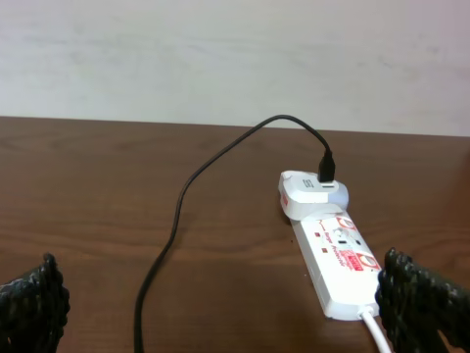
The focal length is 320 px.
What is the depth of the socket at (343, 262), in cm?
30.5
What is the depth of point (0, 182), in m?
0.417
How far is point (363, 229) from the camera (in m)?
0.368
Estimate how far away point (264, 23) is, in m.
0.526
